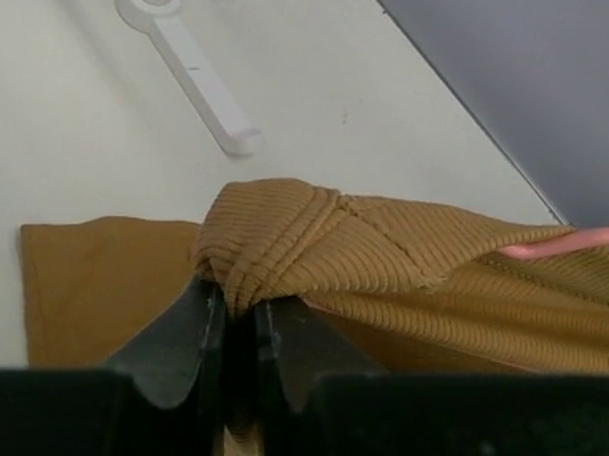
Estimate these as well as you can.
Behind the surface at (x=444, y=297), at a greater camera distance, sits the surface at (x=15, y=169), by three hundred seventeen millimetres.
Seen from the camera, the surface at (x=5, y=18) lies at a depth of five hundred fifteen millimetres.
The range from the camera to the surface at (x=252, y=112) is six hundred millimetres.
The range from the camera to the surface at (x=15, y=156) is four hundred sixty-seven millimetres.
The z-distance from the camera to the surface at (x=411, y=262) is one hundred twenty-nine millimetres.
